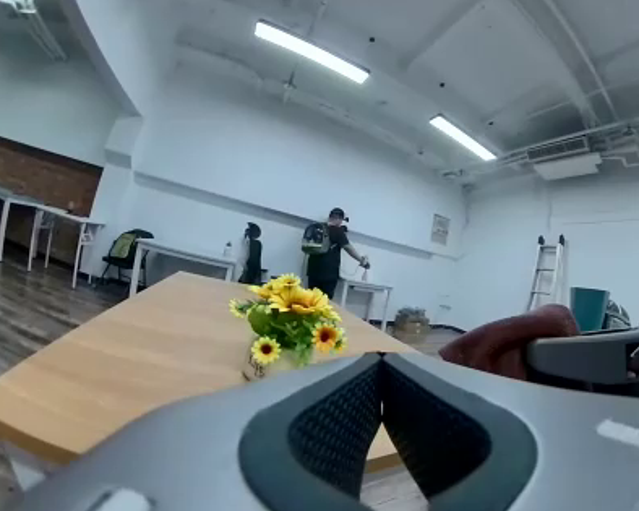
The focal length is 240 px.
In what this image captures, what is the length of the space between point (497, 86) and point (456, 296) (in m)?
3.81

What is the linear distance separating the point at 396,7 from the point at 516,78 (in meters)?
1.67

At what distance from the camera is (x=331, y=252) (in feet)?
10.49

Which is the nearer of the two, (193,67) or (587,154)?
(587,154)

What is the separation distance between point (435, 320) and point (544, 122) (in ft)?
13.30

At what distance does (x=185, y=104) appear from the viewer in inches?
115.42

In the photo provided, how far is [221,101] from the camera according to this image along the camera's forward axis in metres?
3.06

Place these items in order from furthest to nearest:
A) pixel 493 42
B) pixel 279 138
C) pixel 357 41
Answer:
pixel 279 138 > pixel 357 41 > pixel 493 42

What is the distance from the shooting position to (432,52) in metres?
2.03

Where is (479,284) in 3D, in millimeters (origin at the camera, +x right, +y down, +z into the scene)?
(2917, 602, 3889)

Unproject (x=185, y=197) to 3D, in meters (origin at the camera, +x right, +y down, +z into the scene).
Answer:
(-1.809, -0.739, 3.163)

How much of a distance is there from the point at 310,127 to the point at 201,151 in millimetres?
1585

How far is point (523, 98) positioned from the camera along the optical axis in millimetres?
2061

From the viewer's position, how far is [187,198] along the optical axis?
3173 mm

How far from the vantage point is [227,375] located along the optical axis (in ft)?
1.30

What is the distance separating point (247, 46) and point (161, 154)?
5.793 ft

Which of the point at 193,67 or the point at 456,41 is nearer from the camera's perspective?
the point at 456,41

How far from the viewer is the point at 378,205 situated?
390.1cm

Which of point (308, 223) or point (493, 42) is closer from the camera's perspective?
point (493, 42)

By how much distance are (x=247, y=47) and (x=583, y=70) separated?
4.07 m

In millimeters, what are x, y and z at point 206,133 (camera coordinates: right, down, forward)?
(-1589, -1592, 3078)

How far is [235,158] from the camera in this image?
3.24 metres

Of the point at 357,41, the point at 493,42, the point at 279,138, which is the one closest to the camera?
the point at 493,42
